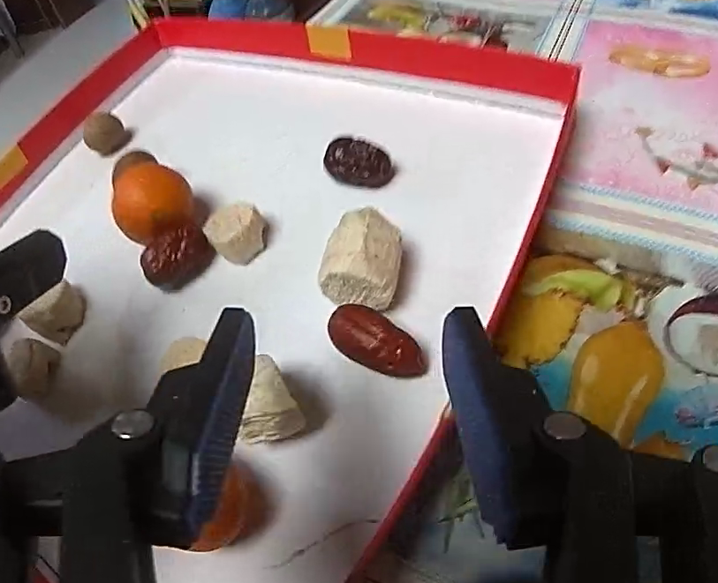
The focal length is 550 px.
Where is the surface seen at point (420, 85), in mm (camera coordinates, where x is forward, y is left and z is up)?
(240, -29, 95)

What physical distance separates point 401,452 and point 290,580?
0.051 m

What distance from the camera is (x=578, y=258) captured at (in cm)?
18.1

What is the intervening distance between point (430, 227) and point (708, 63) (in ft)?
0.574

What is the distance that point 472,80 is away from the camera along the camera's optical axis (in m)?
0.225

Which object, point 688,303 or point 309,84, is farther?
point 309,84

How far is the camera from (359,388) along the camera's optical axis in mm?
170

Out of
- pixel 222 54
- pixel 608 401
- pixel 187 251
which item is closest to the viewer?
pixel 608 401

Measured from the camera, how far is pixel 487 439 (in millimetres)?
85

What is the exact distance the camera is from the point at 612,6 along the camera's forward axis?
10.33 inches

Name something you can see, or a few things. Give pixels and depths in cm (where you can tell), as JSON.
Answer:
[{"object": "orange", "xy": [151, 201], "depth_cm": 19.2}, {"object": "red date", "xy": [177, 257], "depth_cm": 19.8}, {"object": "dark date", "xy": [359, 161], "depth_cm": 20.6}, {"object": "red-rimmed white tray", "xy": [546, 170]}]

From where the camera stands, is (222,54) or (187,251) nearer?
(187,251)

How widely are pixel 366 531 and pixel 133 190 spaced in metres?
0.144

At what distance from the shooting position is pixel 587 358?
0.161 metres

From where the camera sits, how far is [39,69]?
8.452 feet

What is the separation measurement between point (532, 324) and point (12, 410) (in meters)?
0.201

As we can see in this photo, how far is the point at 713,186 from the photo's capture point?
180mm

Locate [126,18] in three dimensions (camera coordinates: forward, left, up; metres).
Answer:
(2.624, 1.347, 1.515)
